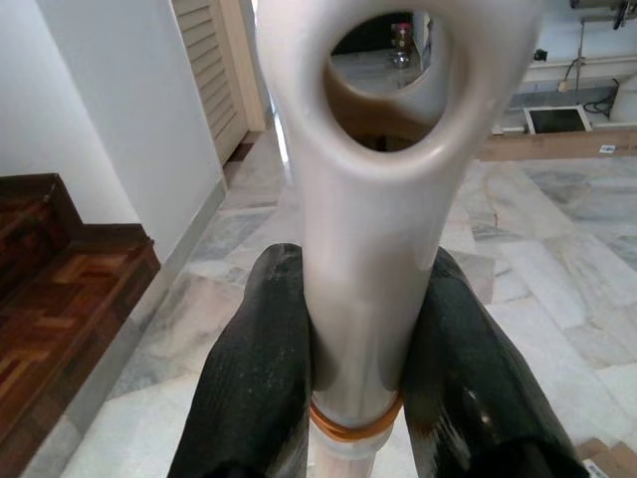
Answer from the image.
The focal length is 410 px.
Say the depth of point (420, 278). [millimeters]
Measured from the camera, point (420, 278) is 64 mm away.
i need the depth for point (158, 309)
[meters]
Measured from the camera, point (158, 309) is 1.202 m away.
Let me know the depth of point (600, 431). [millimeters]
The camera is separated from point (600, 431) by 803 mm.
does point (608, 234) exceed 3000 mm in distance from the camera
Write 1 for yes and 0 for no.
0
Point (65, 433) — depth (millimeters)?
The distance between the lens and point (65, 433) is 861 mm.
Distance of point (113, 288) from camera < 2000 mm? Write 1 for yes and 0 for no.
1
